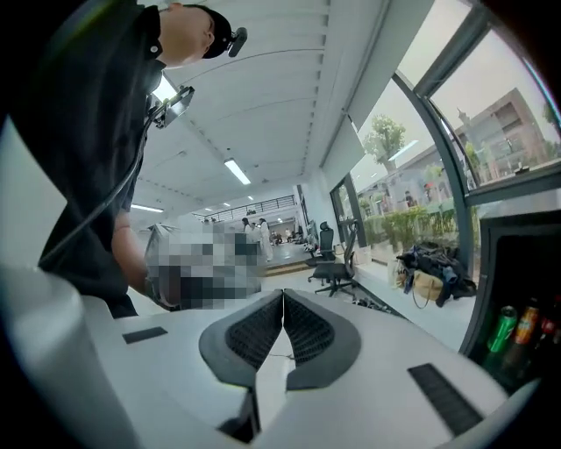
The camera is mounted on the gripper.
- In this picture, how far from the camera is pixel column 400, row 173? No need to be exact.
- 1.0 m
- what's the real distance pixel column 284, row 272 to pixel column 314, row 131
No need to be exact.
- 3.4 m
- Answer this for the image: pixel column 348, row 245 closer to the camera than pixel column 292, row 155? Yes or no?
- yes
